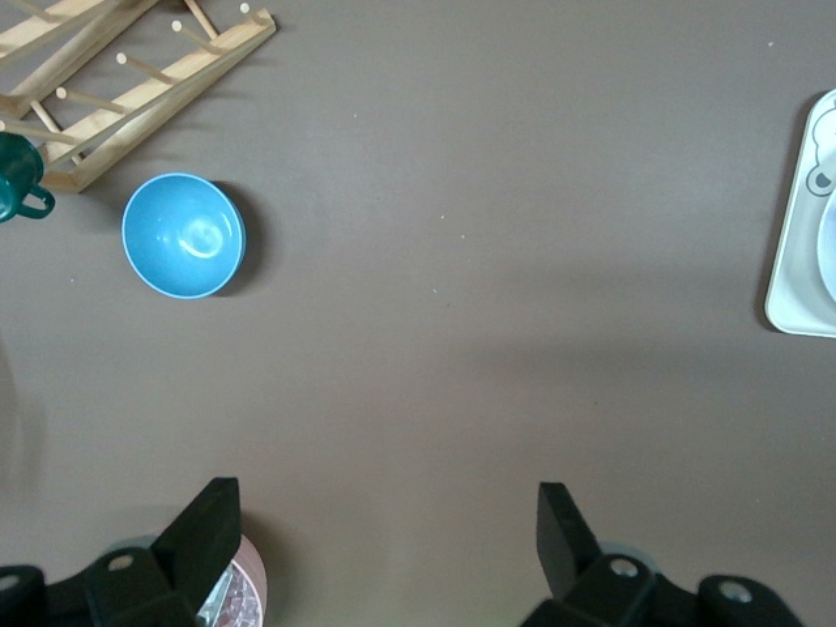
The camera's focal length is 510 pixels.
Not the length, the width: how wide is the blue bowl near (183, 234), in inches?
Roughly 5.2 in.
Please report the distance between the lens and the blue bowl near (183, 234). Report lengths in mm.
Roughly 585 mm.
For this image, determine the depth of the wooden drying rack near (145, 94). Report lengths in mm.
Roughly 526 mm.
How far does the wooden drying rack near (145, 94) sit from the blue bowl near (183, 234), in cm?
Roughly 15.0 cm.
